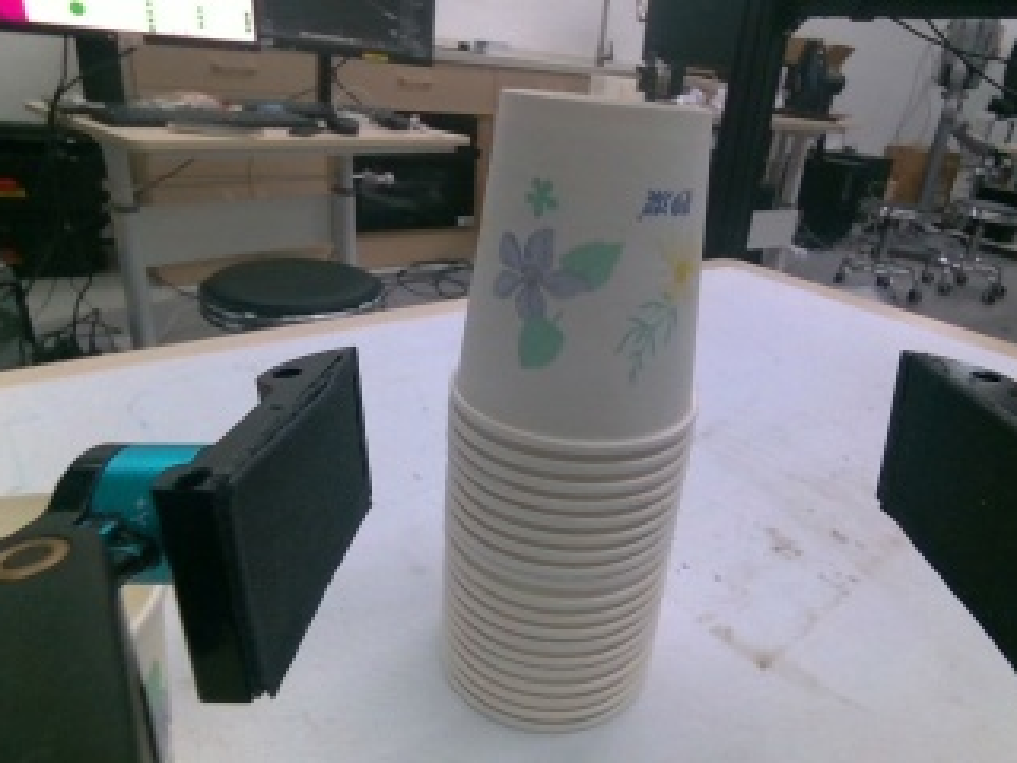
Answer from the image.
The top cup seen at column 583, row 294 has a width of 55 millimetres.
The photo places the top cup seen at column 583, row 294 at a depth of 161 millimetres.
